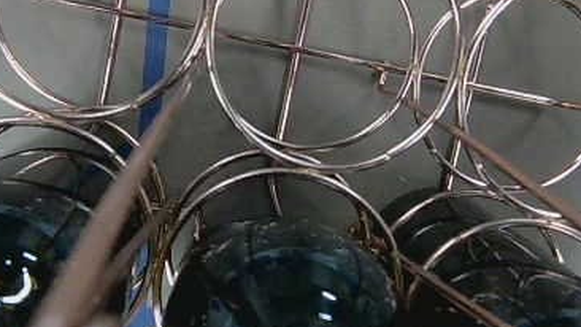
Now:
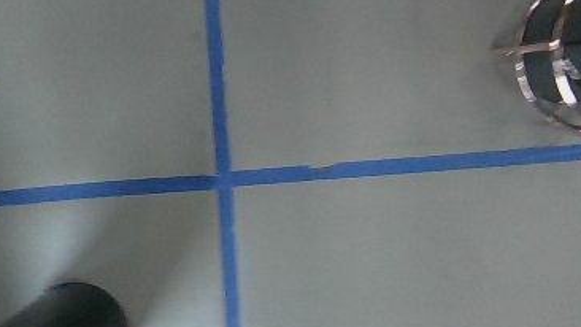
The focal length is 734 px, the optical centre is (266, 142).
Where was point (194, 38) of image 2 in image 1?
out of view
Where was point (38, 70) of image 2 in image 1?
out of view
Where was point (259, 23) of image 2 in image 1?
out of view
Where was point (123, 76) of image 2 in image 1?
out of view
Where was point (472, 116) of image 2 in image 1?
out of view
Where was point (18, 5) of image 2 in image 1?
out of view
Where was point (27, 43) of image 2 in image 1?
out of view
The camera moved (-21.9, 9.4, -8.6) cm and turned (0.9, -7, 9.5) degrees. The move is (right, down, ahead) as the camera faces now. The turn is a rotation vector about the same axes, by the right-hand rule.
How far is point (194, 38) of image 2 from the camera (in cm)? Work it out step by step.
In image 1: out of view, so can't triangulate
Depth ~ 46.0 cm
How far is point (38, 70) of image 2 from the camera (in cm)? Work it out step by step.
In image 1: out of view, so can't triangulate
Depth ~ 46.6 cm
